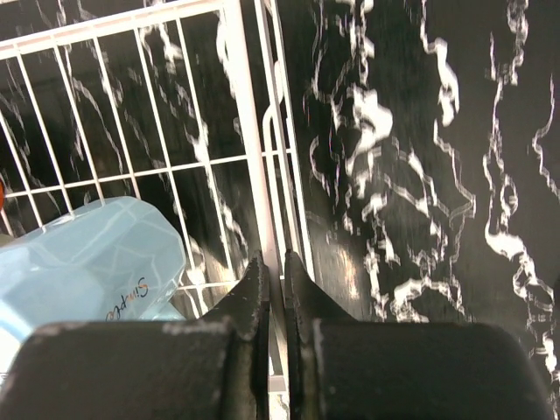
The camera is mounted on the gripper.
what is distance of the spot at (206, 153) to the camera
Roughly 10.2 inches from the viewpoint.
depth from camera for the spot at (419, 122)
9.4 inches, roughly.
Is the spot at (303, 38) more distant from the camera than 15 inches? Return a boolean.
false
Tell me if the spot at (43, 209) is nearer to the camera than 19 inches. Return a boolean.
true
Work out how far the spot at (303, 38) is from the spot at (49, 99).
Somewhere around 7.7 inches.
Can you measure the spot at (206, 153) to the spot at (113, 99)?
3.2 inches or so.
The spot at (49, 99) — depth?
Depth: 10.2 inches.
